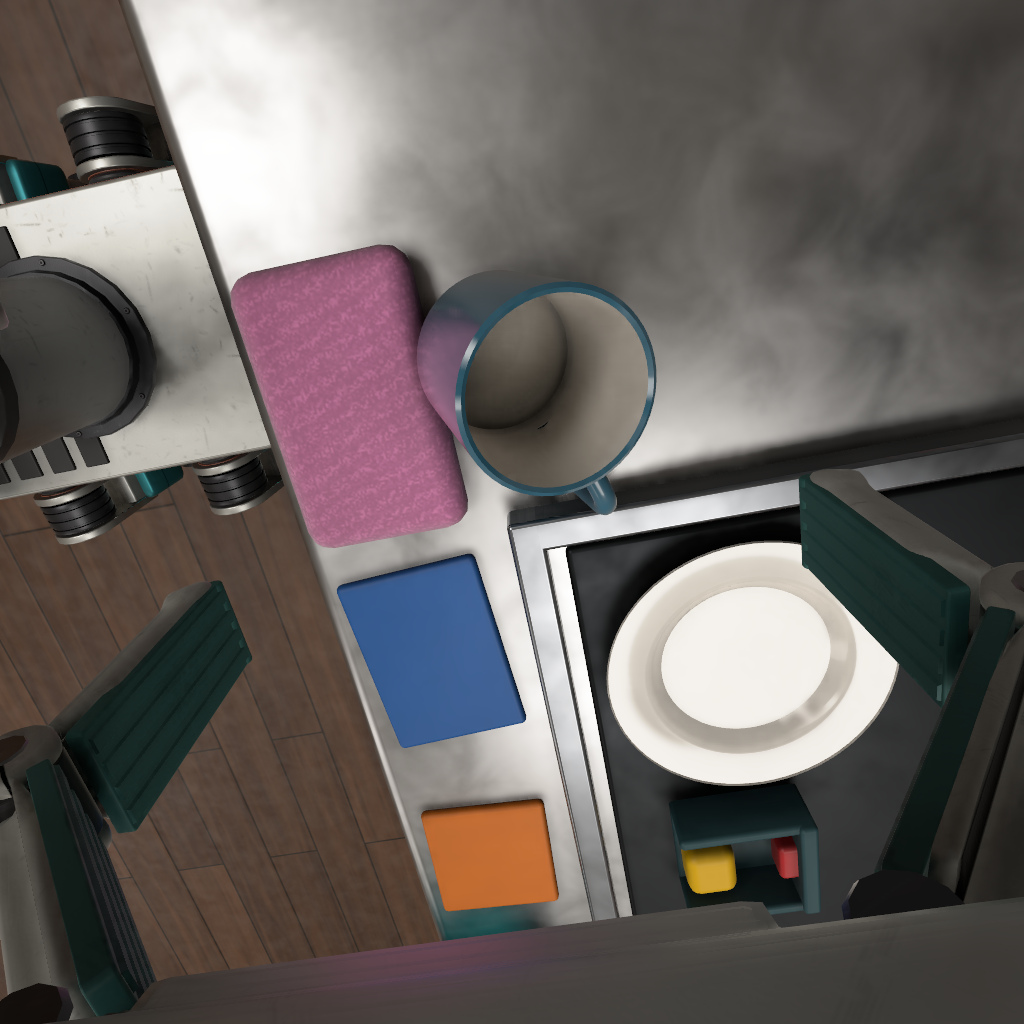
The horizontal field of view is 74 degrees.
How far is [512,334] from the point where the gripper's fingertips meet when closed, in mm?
209

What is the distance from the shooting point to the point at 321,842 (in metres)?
1.771

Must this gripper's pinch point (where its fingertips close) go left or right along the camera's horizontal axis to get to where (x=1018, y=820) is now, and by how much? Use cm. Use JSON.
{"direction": "right", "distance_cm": 5.7}

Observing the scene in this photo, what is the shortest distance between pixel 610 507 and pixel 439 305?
12.7 cm

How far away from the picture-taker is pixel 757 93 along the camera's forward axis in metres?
0.323

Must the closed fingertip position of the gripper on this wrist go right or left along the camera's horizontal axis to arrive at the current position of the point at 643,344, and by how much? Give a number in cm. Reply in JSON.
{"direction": "right", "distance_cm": 5.6}

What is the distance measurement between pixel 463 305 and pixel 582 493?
11.4 cm

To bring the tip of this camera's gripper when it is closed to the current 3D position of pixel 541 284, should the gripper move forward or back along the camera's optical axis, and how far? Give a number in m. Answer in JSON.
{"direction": "forward", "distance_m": 0.089}

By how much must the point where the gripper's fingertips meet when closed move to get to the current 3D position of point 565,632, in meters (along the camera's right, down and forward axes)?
(0.035, 0.063, 0.264)

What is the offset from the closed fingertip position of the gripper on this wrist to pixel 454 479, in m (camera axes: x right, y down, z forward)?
(-0.031, -0.033, 0.202)

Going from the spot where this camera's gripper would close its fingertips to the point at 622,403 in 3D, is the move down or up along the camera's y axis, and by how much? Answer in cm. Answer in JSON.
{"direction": "up", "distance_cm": 6.5}

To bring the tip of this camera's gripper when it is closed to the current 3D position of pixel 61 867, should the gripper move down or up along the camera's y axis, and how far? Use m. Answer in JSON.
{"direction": "down", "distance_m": 0.033}

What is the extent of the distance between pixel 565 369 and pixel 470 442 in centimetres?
11.5

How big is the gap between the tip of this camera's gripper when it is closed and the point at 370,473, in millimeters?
212

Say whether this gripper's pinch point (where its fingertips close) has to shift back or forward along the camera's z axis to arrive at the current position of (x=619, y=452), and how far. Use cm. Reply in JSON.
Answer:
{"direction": "forward", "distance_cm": 12.9}

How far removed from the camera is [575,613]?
0.431m

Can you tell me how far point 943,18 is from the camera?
1.023 feet

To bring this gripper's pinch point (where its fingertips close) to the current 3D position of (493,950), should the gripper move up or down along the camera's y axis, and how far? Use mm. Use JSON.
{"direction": "down", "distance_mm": 21}

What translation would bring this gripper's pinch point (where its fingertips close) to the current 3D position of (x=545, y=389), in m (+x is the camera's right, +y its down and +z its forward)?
(0.019, -0.082, 0.197)

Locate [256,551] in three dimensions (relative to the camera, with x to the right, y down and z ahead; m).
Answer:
(-0.551, 0.085, 1.456)
